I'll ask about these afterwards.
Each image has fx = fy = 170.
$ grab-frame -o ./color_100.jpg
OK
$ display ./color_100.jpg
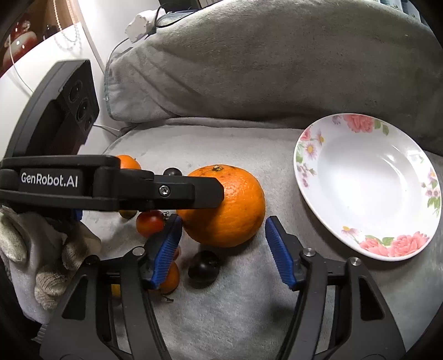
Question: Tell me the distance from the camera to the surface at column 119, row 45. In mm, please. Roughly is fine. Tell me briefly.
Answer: Estimated at 289 mm.

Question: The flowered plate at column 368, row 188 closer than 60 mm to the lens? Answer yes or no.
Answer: no

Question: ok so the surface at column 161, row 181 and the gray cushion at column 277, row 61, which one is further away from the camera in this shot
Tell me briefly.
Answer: I think the gray cushion at column 277, row 61.

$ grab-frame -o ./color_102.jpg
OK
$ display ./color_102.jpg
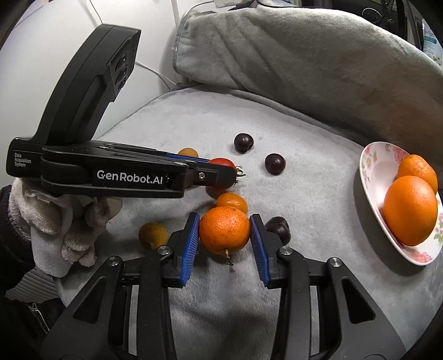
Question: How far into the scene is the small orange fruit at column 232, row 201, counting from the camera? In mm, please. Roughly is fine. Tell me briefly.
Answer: About 146 mm.

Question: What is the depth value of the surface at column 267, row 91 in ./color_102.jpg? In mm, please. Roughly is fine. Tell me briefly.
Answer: Roughly 285 mm from the viewpoint.

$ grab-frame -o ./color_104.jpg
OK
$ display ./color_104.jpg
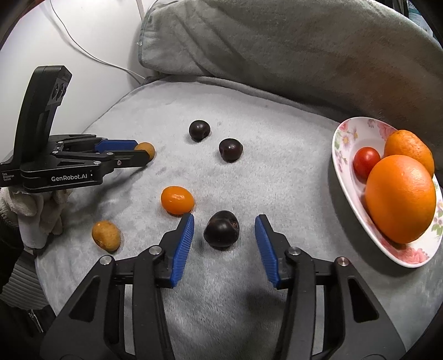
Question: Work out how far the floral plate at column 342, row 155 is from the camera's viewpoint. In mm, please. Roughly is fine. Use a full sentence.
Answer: The camera is 127 mm from the floral plate at column 342, row 155.

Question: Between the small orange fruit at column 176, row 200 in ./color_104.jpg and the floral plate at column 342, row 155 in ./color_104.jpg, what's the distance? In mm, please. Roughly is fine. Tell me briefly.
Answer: I get 150 mm.

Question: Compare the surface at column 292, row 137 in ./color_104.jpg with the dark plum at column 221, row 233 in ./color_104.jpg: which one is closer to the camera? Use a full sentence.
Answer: That would be the dark plum at column 221, row 233 in ./color_104.jpg.

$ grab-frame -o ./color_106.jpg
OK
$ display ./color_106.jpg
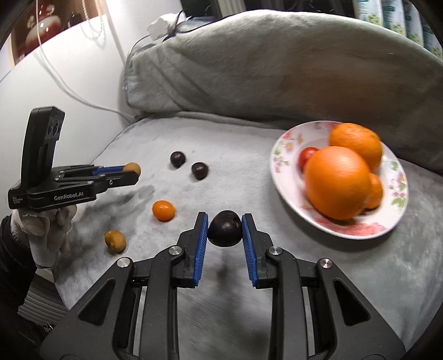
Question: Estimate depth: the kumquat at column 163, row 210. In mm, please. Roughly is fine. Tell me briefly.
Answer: Estimated at 186 mm.

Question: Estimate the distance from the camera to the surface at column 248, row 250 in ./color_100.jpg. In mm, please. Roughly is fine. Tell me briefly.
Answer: 130 mm or so.

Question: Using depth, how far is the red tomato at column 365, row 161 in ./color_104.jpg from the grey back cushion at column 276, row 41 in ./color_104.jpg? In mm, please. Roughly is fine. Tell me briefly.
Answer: It's about 177 mm.

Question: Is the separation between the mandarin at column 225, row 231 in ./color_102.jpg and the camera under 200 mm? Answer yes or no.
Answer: yes

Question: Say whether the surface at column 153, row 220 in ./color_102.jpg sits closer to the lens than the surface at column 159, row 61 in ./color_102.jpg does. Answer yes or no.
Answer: yes

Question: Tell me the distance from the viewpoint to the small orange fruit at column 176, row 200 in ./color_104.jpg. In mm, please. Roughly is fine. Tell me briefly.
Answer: The depth is 131 mm.

